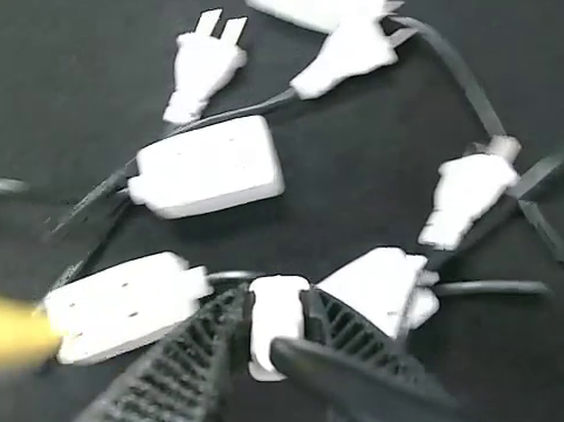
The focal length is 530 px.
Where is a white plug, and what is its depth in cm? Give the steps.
Pixel: (207, 61)
Endpoints: (175, 62), (234, 72)
Span in pixels = sqrt((234 - 175)^2 + (72 - 62)^2) = 60 px
True span: about 2.7 cm
Distance = focal length * true span / span in pixels = 530 * 2.7 / 60 = 23.9 cm
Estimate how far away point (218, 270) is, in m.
0.214
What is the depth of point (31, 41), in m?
0.250
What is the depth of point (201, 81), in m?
0.228
